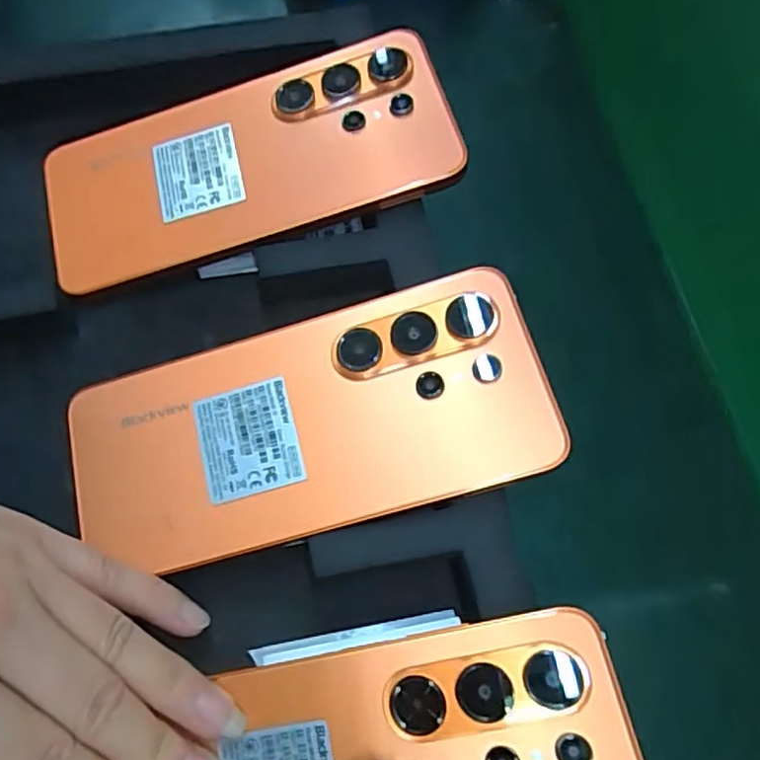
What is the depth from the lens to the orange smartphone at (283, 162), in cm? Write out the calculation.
Opposite edges: (50, 235), (447, 101)
Actual size across the view ≈ 17.3 cm
Apparent size = √((447 − 50)² + (235 − 101)²) = 419 px
Focal length ≈ 650 px
Depth = focal length × actual size / apparent size = 650 × 17.3 / 419 = 26.8 cm
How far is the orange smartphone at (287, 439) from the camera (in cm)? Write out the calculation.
Opposite edges: (76, 509), (543, 364)
Actual size across the view ≈ 17.2 cm
Apparent size = √((543 − 76)² + (509 − 364)²) = 489 px
Depth = focal length × actual size / apparent size = 650 × 17.2 / 489 = 22.9 cm
